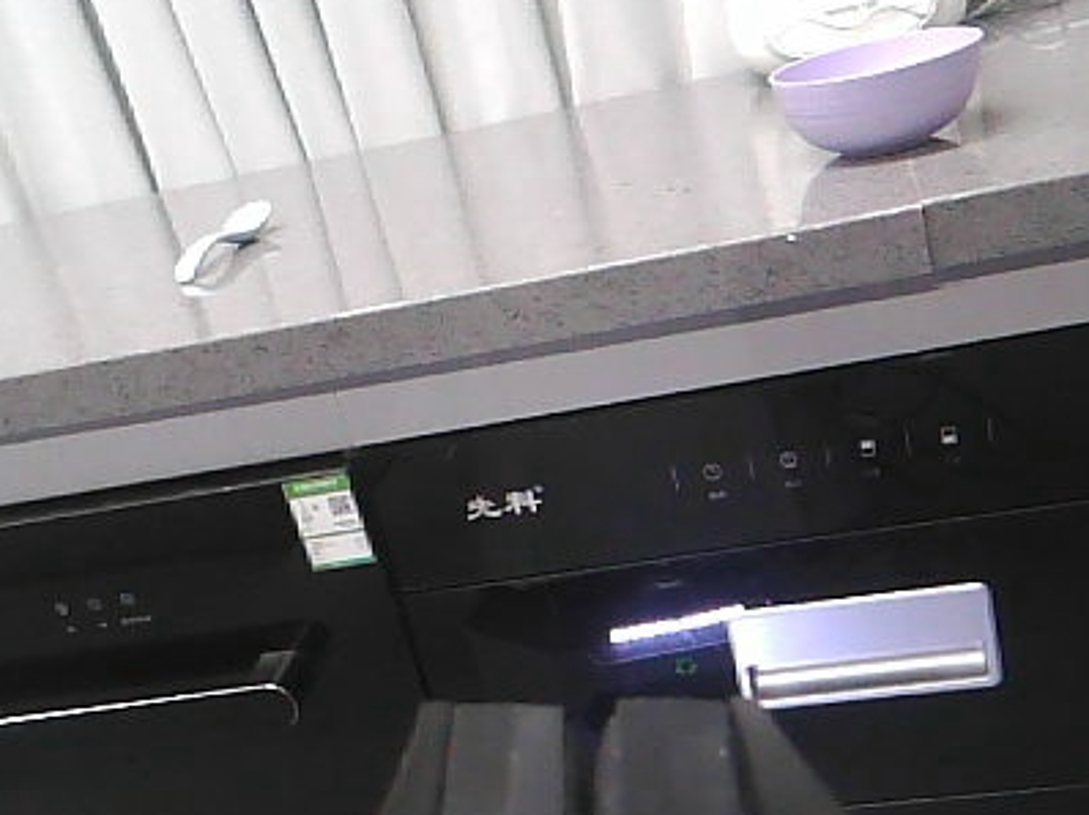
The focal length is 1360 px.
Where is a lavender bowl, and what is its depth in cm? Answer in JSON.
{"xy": [866, 99], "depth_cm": 81.7}
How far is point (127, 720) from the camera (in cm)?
94.5
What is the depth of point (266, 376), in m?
0.836
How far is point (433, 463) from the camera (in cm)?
85.8
